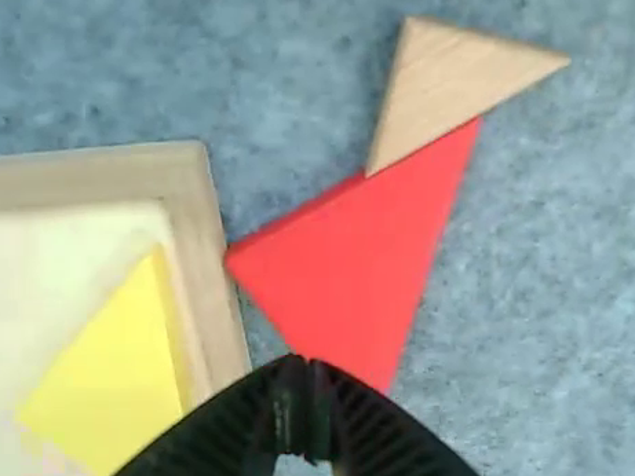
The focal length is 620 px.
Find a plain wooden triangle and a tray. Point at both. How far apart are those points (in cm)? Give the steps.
Plain wooden triangle: pixel (452, 80), depth ≈ 13.0 cm
Tray: pixel (201, 208), depth ≈ 14.4 cm
Offset in the image plane ≈ 6.1 cm
Depth offset = 14.4 - 13.0 = 1.4 cm
Distance = sqrt(offset in the image plane^2 + depth offset^2) = sqrt(6.1^2 + 1.4^2) = 6.3 cm
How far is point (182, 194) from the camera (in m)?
0.142
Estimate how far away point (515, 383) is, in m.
0.178
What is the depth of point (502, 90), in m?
0.131
